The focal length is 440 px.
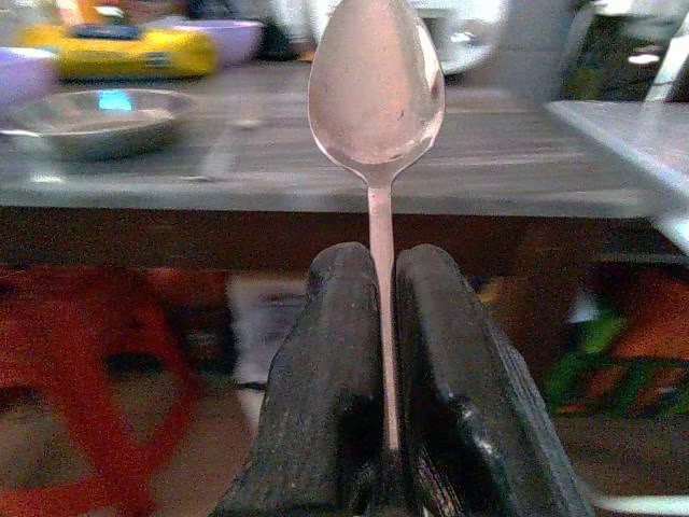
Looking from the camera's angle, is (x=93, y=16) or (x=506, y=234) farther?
(x=93, y=16)

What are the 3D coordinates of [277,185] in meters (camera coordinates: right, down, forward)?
(-0.051, -0.051, 0.343)

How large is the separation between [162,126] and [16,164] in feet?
0.427

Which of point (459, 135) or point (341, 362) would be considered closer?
point (341, 362)

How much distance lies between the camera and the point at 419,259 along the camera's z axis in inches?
3.45

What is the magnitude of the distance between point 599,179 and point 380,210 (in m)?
0.307

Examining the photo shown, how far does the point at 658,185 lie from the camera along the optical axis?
0.368 meters

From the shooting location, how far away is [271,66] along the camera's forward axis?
2.792 feet

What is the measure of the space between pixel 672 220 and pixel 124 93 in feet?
1.707

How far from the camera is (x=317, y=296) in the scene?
7.8 cm

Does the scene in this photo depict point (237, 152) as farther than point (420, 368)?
Yes

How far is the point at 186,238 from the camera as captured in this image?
1.172ft

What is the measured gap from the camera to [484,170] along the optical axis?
14.51 inches

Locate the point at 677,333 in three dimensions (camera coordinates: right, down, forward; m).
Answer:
(0.637, 0.156, 0.828)

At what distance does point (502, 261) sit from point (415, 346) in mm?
325

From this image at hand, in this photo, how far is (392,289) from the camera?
97 mm

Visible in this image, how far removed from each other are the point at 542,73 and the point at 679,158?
62.1cm

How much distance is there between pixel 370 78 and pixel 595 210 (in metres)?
0.272

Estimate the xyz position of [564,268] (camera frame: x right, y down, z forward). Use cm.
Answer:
(19.0, 1.5, 37.4)

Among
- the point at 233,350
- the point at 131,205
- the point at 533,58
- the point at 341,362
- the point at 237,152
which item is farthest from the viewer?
the point at 233,350

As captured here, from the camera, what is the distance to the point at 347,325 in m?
0.068

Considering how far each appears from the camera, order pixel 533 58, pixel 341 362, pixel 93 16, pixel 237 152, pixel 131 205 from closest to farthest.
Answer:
1. pixel 341 362
2. pixel 131 205
3. pixel 237 152
4. pixel 93 16
5. pixel 533 58

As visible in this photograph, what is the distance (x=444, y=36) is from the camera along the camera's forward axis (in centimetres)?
64.8
